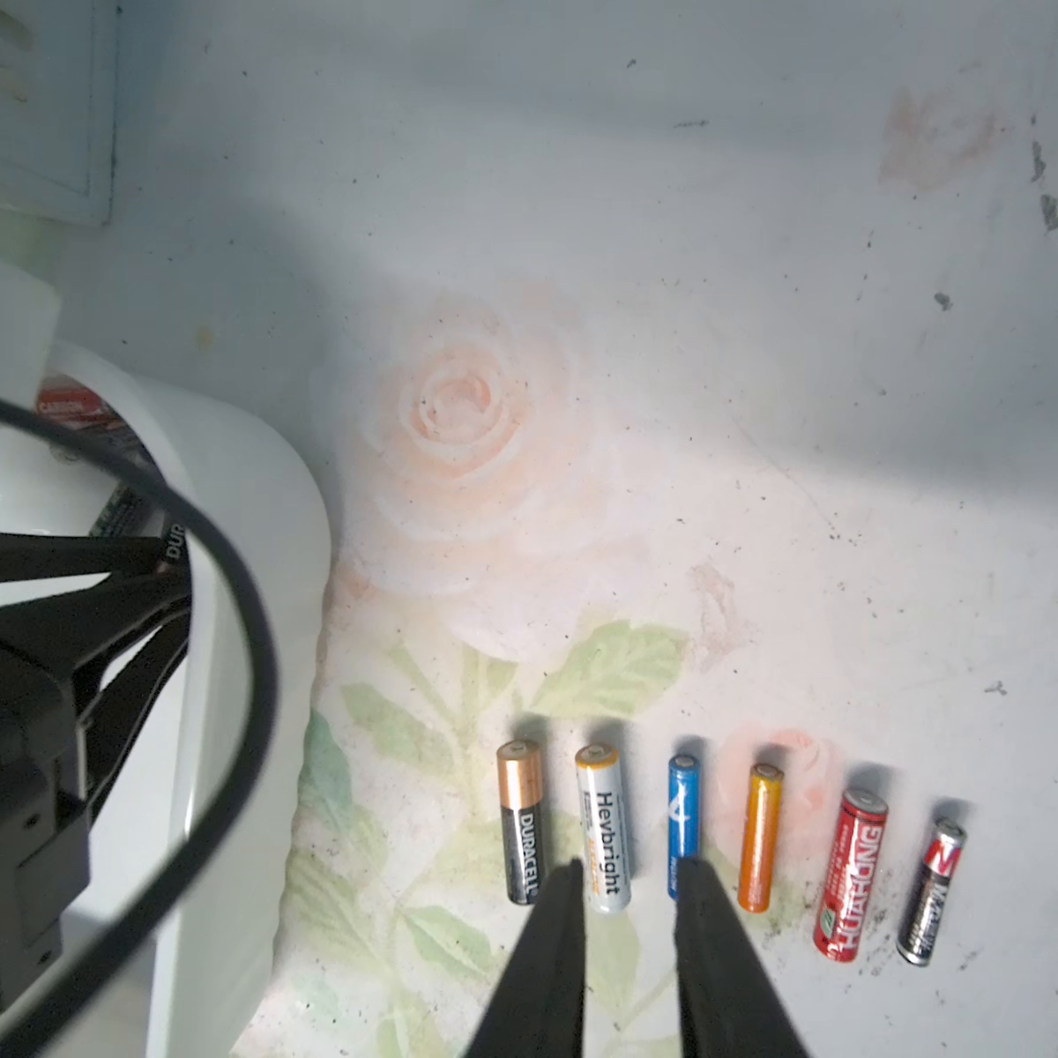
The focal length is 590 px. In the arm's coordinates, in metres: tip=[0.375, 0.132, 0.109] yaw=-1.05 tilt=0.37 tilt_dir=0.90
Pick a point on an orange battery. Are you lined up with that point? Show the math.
Orange battery: pixel (763, 777)
Spot straight below the gripper: (657, 674)
Offset right in the image ~ 0.033 m
Offset up in the image ~ -0.027 m
Image right, in the arm's axes = (cos(yaw), sin(yaw)) = (cos(-1.05), sin(-1.05)) = (0.498, -0.867)
Image up, in the arm's axes = (-sin(yaw), cos(yaw)) = (0.867, 0.498)
Move = offset right * image right + offset up * image up = 0.033 * (0.498, -0.867) + (-0.027) * (0.867, 0.498) = (-0.007, -0.042) m
New position = tip + move = (0.375, 0.132) + (-0.007, -0.042) = (0.368, 0.090) m
Distance to move = sqrt((-0.007)**2 + (-0.042)**2) = 0.043 m
Lined up (within 0.02 m)? 0.043 >= 0.02, so no
